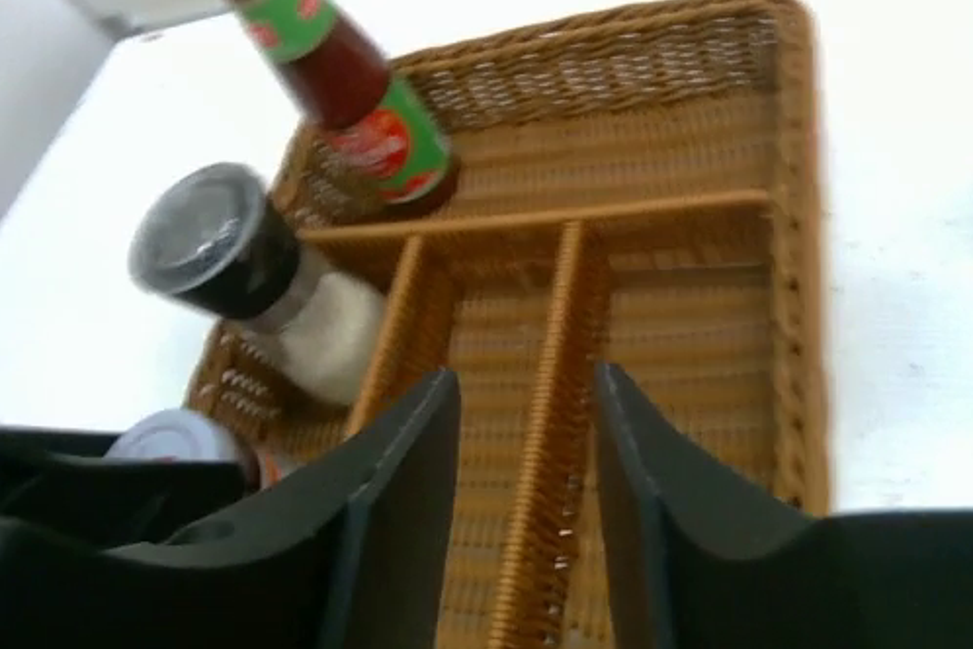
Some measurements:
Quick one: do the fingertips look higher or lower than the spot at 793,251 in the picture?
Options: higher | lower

lower

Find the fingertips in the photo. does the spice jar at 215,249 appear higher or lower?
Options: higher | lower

higher

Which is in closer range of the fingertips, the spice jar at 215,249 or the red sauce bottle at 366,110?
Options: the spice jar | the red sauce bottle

the spice jar

